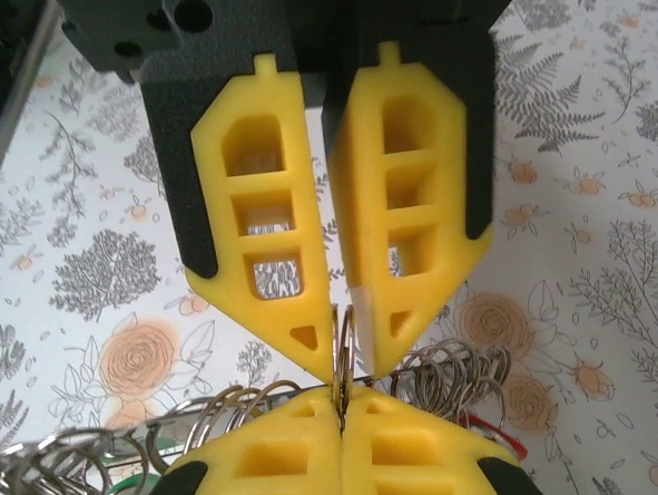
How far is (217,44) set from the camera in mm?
73

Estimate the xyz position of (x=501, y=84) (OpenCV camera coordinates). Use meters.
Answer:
(0.138, -0.130, 0.342)

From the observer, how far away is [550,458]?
206 mm

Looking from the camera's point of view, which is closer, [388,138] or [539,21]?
[388,138]

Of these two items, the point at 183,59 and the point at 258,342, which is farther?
the point at 258,342

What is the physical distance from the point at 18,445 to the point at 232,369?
0.337 ft

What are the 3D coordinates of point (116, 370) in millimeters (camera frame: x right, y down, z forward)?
(-113, 65, 231)

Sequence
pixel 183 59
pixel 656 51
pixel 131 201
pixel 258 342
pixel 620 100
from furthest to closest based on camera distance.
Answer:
pixel 656 51, pixel 620 100, pixel 131 201, pixel 258 342, pixel 183 59

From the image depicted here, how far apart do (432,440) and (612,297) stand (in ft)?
0.759

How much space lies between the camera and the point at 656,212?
278 mm

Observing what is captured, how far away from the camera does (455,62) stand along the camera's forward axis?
0.078m

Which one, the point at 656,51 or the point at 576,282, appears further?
the point at 656,51

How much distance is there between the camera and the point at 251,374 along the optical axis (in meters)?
0.229

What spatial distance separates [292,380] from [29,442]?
13.0 centimetres

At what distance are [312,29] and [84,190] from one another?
25.5cm

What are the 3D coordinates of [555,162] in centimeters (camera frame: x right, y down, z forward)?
(15.9, -6.0, 30.0)

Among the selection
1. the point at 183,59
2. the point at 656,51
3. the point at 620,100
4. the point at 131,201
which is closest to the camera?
the point at 183,59

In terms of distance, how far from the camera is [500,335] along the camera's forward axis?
23.8 cm

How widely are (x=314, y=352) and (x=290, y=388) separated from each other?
146 mm

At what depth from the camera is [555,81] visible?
343 mm

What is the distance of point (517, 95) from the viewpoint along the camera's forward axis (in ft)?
1.098

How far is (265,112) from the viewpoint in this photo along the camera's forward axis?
0.075 metres

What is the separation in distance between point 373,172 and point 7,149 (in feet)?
1.108
